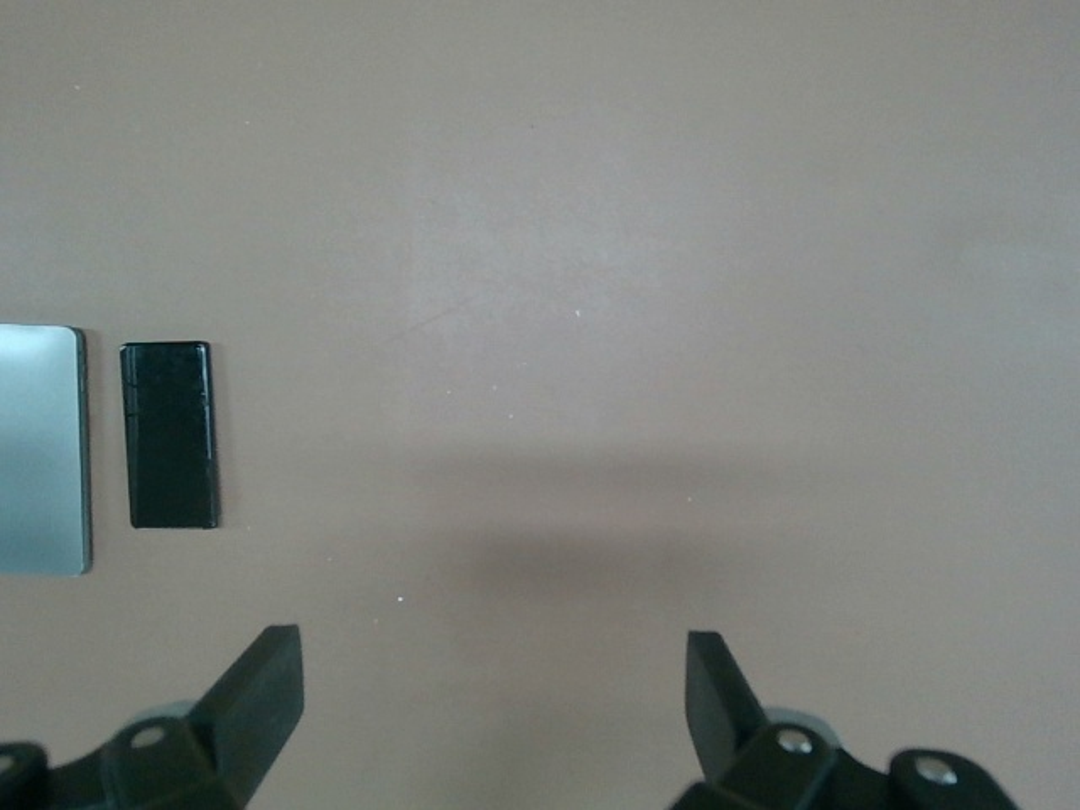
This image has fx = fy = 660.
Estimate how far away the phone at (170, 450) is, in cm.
55.7
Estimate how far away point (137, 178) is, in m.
0.532
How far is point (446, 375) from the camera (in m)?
0.539
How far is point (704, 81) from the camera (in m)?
0.514
